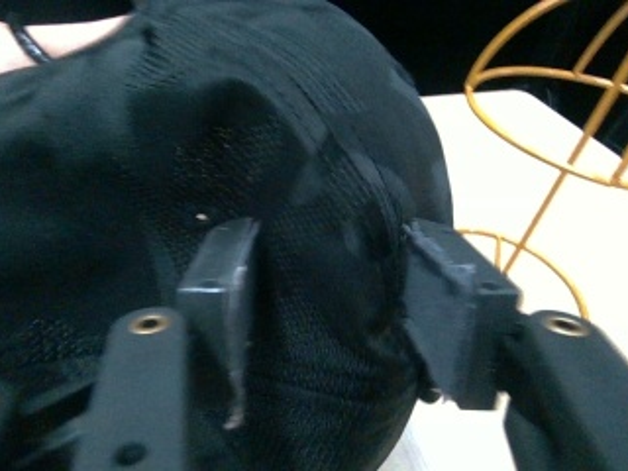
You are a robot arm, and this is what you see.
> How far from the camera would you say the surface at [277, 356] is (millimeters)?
126 millimeters.
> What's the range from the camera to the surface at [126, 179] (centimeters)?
11.8 centimeters.
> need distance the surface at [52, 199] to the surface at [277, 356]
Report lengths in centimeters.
8.0 centimeters.
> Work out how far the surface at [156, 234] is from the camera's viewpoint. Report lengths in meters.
0.125 meters.
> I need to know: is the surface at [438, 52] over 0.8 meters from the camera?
Yes.
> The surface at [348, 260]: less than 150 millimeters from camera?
Yes.
